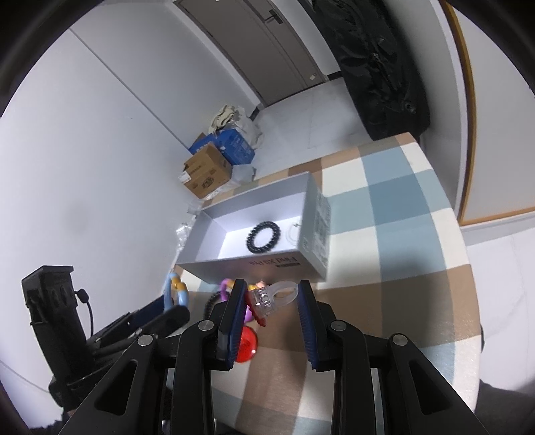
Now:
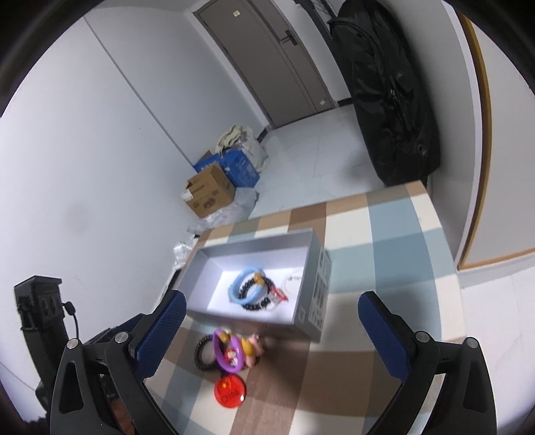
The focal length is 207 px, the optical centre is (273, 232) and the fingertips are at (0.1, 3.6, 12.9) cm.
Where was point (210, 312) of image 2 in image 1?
[219, 260]
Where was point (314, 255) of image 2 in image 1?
[312, 193]
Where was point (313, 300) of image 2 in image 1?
[315, 235]
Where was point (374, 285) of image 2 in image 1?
[373, 223]
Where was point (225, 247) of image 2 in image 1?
[227, 203]
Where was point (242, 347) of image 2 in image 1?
[250, 293]
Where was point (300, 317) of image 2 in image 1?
[304, 246]
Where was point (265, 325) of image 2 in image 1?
[271, 260]
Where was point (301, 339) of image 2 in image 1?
[308, 276]
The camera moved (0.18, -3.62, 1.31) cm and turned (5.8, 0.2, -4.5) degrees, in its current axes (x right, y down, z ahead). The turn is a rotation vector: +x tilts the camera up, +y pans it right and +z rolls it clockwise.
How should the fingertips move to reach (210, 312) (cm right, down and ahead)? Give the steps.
In image 1: (219, 260)
Lens distortion: too large to triangulate
Estimated depth ≈ 19.0 cm
Right of the camera ≈ -6.3 cm
Down from the camera ≈ 8.0 cm
Offset = (right, down, depth) − fingertips = (-6.3, 8.0, 19.0) − (0.1, 3.6, 12.9) = (-6.4, 4.4, 6.1) cm
If I closed now, would that point be between the fingertips? no
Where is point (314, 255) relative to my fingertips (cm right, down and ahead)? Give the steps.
In image 1: (312, 193)
Lens distortion: small
With the camera's turn undone = (312, 193) rotated by (-5.8, -0.2, 4.5) degrees = (313, 217)
Disparity in y = 217 − 255 = -38 px
Pixels from centre = 217 − 232 = -15 px
Depth = (focal length × move down − pixels from centre × move ahead) / disparity = (207 × (-3.62) − (-15) × 1.31) / (-38) = (-749.34 − (-19.65)) / (-38) = -729.69 / (-38) = 19.2 cm
Right of the camera = (x − centre x) × depth / focal length = (314 − 273) × 19.2 / 207 = 3.8 cm
Down from the camera = (y − centre y) × depth / focal length = (255 − 232) × 19.2 / 207 = 2.1 cm
Offset = (right, down, depth) − fingertips = (3.8, 2.1, 19.2) − (0.1, 3.6, 12.9) = (3.7, -1.5, 6.3) cm
If I closed now, would that point be between the fingertips? no
